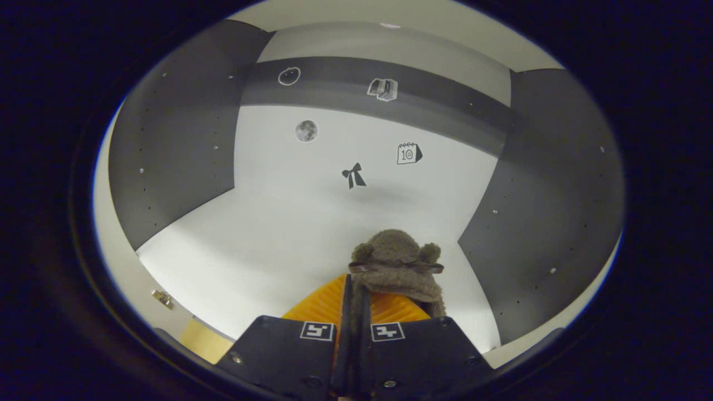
**Report the point-to-point distance between the spot at (462, 225) and the spot at (381, 82). [mm]**
318mm

**What's the depth to the spot at (495, 174)? [mm]**
235mm

**From the camera, how far is the spot at (236, 288)? [mm]**
142mm

